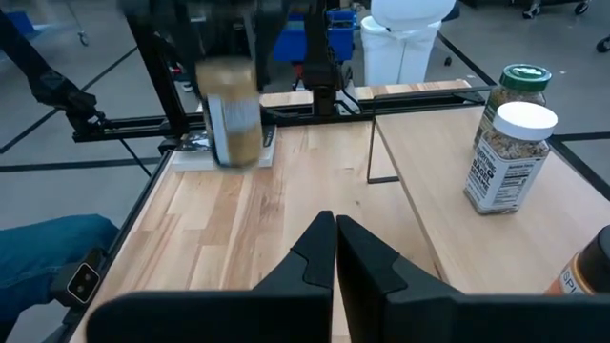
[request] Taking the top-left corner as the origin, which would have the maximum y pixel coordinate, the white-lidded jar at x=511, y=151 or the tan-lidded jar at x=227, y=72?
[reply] the white-lidded jar
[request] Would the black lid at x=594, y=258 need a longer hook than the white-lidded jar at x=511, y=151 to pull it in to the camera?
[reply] no
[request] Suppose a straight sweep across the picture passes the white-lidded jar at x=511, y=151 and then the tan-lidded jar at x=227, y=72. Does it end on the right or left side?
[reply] left
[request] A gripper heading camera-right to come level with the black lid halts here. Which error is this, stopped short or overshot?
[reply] stopped short
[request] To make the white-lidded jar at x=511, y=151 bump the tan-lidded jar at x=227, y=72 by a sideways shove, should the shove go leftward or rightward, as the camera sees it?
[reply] leftward
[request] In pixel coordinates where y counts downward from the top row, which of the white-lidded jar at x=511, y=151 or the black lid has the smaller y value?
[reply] the white-lidded jar
